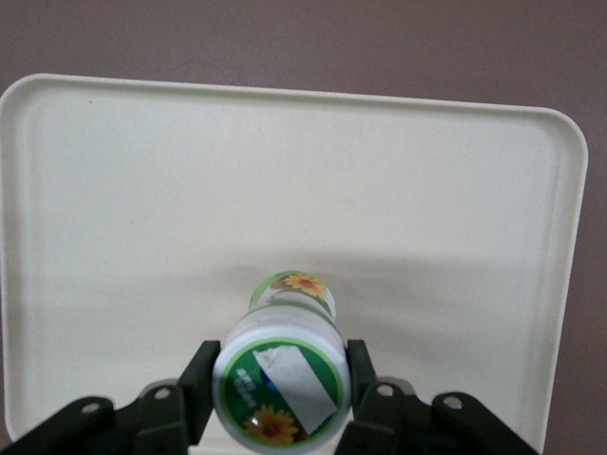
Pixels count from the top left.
The distance from the camera to the point at x=205, y=279 comes out to 257 mm.
The camera sees the point at x=33, y=184 at a depth of 249 mm.
Relative to the camera, the point at x=114, y=99 sits at a depth of 243 mm.
In this image, the depth of the point at x=396, y=144 is roughly 247 mm.
The depth of the point at x=206, y=120 is 245 mm.
The point at x=472, y=150 has a depth from the camera of 248 mm.
